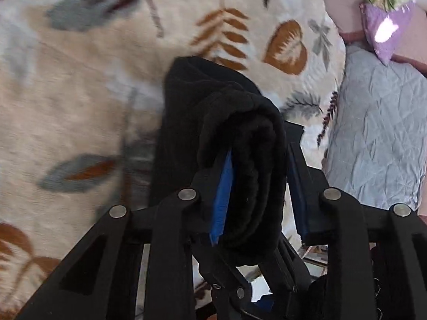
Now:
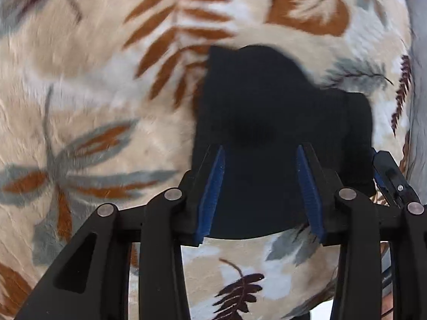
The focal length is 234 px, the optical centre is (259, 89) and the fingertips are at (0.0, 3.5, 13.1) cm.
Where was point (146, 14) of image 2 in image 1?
[202, 44]
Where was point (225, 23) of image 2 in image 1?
[242, 59]
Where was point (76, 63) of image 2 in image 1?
[156, 74]
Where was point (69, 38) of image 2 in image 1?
[152, 50]
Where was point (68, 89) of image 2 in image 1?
[148, 93]
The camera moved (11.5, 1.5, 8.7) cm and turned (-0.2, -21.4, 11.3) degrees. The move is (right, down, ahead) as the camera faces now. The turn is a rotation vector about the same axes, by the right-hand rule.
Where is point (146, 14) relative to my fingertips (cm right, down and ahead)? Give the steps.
Match in image 1: (202, 44)
Lens distortion: too large to triangulate
Estimated depth ≈ 16.7 cm
Right of the camera ≈ -9.2 cm
Down from the camera ≈ -6.0 cm
Offset = (right, down, depth) - fingertips = (-9.2, -6.0, 16.7) - (0.0, 3.5, 13.1) = (-9.2, -9.5, 3.6) cm
Between the fingers? no
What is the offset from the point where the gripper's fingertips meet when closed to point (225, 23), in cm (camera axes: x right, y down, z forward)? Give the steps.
Match in image 1: (242, 59)
Lens distortion: small
Corrected for the turn = (242, 59) rotated by (0.2, 21.4, -11.3) degrees = (325, 52)
Parallax in x = 325 - 225 = 100 px
Pixels from centre = 325 - 259 = 66 px
Depth = (focal length * move right - pixels from centre * move ahead) / parallax = (234 * 11.5 - 66 * 8.7) / 100 = (2691 - 574.2) / 100 = 2116.8 / 100 = 21.2 cm
Right of the camera ≈ -3.2 cm
Down from the camera ≈ -6.1 cm
Offset = (right, down, depth) - fingertips = (-3.2, -6.1, 21.2) - (0.0, 3.5, 13.1) = (-3.2, -9.6, 8.1) cm
Between the fingers? no
